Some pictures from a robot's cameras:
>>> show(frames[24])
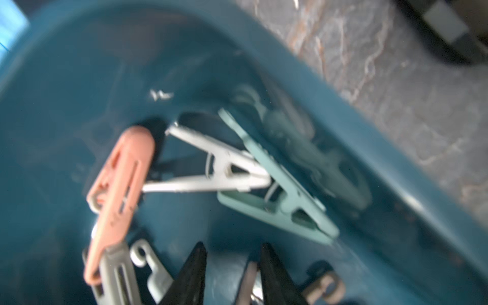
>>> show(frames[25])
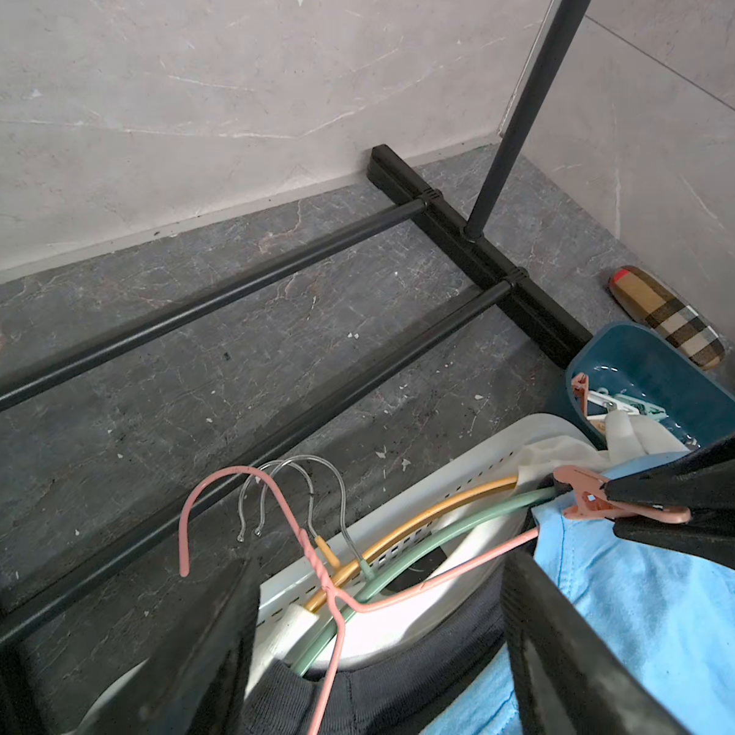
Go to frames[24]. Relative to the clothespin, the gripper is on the right.
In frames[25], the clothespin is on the right.
